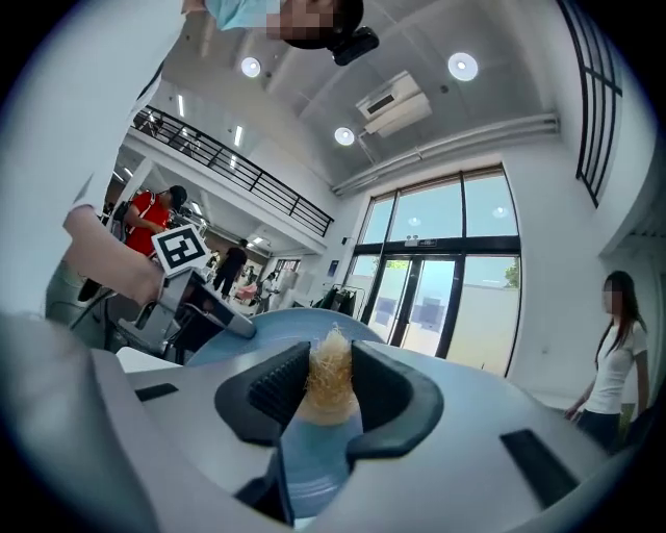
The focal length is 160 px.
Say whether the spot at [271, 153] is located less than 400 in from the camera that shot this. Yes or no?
yes
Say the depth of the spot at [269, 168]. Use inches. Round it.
Estimated at 167 in.
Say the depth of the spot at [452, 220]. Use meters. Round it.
About 2.45 m from the camera.
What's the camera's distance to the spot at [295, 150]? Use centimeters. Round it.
436 cm from the camera.
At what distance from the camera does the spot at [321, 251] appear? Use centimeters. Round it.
480 cm from the camera.
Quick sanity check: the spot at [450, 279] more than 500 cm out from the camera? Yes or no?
no
